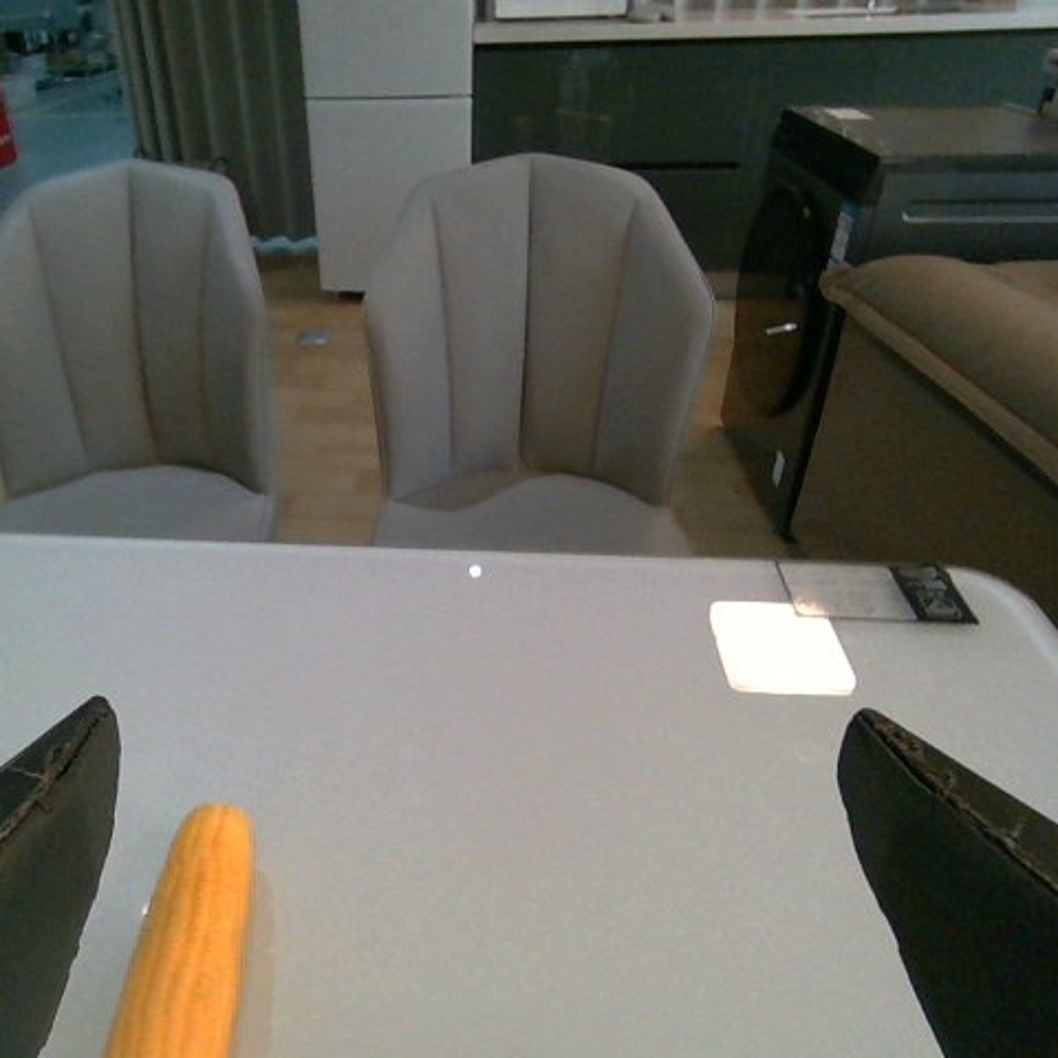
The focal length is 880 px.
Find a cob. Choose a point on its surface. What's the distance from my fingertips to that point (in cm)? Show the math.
Where the fingertips would meet: at (475, 736), depth ~ 10.0 cm
Cob: at (177, 1003), depth ~ 37.9 cm
Ahead = object depth - fingertip depth = 37.9 - 10.0 = 27.9 cm
Right of the fingertips ~ -10.7 cm
Down from the fingertips ~ 18.0 cm
Straight-line distance = sqrt(ahead**2 + right**2 + down**2) = sqrt(27.9**2 + (-10.7)**2 + 18.0**2) = 34.9 cm
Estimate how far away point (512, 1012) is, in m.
0.421
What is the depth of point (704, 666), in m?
0.638
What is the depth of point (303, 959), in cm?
43.3
